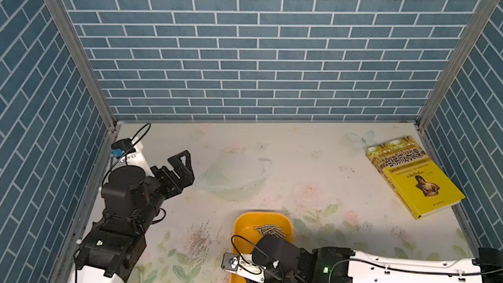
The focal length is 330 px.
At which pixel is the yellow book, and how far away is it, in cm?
(424, 190), 100.6 cm
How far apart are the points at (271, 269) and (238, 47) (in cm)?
71.1
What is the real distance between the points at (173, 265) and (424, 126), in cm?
104.4
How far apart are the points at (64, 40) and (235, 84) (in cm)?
53.4
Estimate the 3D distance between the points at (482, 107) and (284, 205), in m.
0.64
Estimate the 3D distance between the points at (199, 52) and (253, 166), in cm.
40.8
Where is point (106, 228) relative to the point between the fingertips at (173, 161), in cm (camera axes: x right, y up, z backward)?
-6.5, -10.4, 18.9
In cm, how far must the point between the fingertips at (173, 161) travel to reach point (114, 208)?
22.9
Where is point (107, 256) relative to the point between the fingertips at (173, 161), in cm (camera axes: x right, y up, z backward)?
-4.0, -13.4, 24.0
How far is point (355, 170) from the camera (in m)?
1.10
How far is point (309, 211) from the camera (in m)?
1.00
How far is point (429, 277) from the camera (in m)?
0.47
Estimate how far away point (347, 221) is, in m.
0.98
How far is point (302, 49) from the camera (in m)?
1.03
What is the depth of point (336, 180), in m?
1.08
